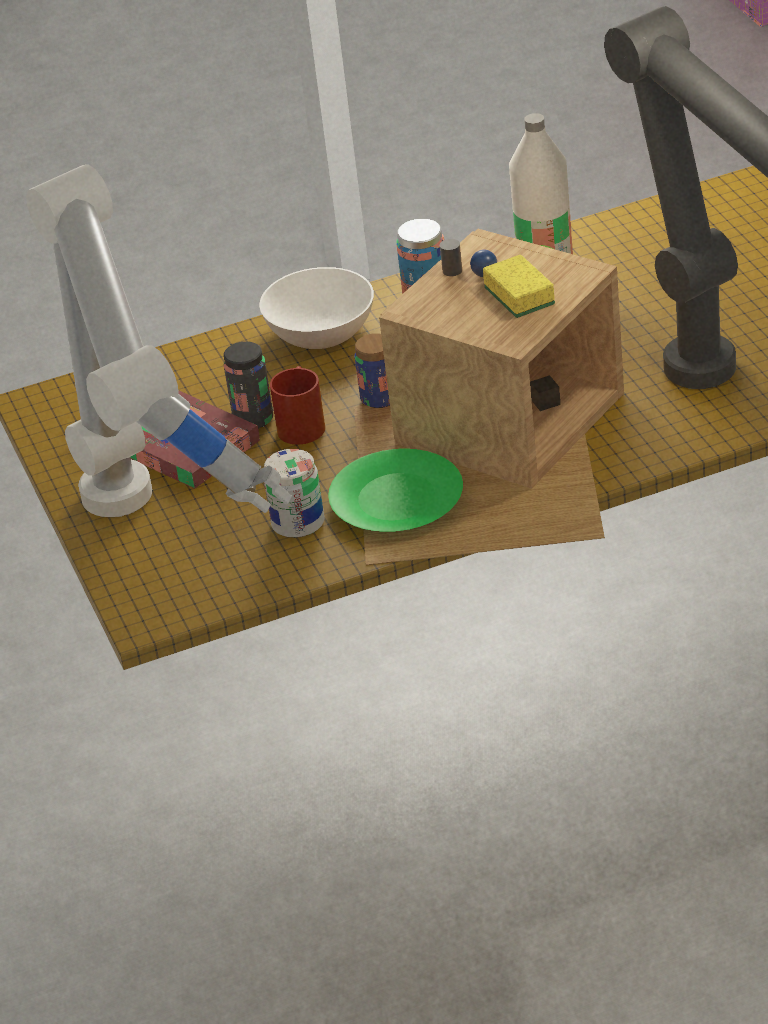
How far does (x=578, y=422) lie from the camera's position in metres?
3.853

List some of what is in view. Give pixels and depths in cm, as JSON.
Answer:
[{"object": "bowl", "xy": [317, 306], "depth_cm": 417.6}, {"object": "jar", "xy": [248, 383], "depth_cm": 389.7}]

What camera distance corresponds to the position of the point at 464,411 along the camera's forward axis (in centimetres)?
375.9

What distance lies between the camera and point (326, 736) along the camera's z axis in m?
4.401

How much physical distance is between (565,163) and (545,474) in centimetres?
53.0

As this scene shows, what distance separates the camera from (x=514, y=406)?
3.692 metres

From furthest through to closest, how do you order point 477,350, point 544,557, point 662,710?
point 544,557 → point 662,710 → point 477,350

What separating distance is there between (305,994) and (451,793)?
46.7cm

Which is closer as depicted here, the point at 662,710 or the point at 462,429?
the point at 462,429

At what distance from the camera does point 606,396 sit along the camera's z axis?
3.897m

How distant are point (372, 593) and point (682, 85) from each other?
1359 millimetres

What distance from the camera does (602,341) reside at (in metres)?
3.868

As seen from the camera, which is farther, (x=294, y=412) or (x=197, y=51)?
(x=197, y=51)

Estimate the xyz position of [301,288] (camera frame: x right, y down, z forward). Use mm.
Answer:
(-131, -354, 4174)

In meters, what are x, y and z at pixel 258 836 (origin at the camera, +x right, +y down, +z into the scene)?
(-0.202, 0.521, 4.231)

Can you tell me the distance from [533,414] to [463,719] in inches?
28.31

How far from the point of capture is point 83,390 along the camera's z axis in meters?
3.698

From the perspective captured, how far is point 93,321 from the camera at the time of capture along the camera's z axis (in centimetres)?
334.8
